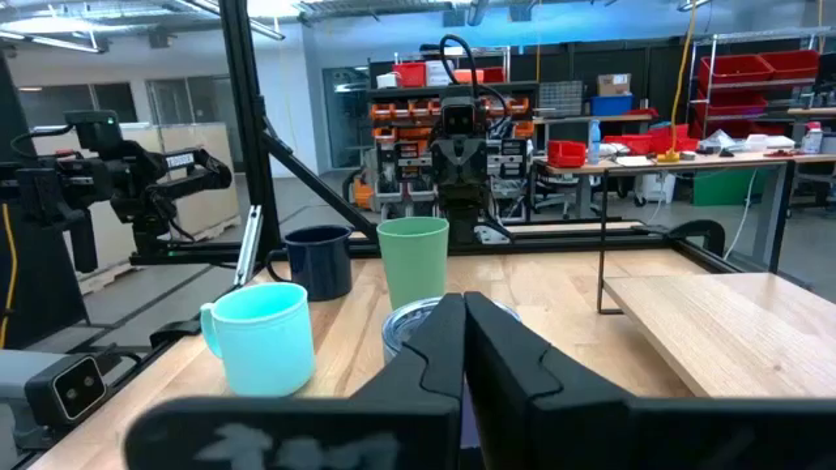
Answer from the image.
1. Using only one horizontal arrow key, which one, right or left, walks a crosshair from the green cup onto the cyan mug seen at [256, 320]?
Left.
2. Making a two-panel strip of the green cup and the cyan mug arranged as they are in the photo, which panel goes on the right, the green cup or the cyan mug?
The green cup.
